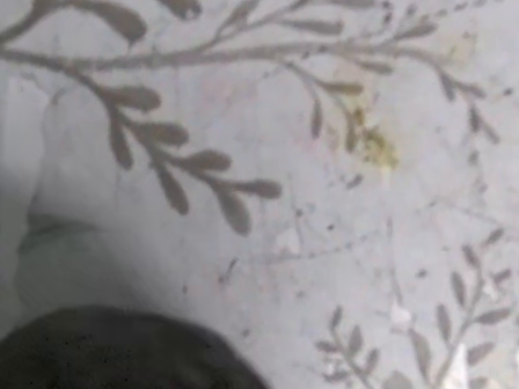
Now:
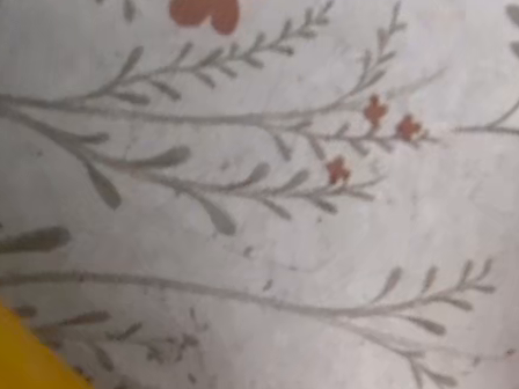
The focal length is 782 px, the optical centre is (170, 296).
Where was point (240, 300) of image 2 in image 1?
out of view
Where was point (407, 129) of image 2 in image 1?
out of view
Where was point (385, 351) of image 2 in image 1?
out of view
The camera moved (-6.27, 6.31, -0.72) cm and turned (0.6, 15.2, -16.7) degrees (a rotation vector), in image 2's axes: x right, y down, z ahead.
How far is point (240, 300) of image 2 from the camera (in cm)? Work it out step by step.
In image 1: out of view, so can't triangulate
Depth by eye ≈ 11.7 cm
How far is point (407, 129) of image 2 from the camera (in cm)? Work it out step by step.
In image 1: out of view, so can't triangulate
Depth by eye ≈ 12.0 cm
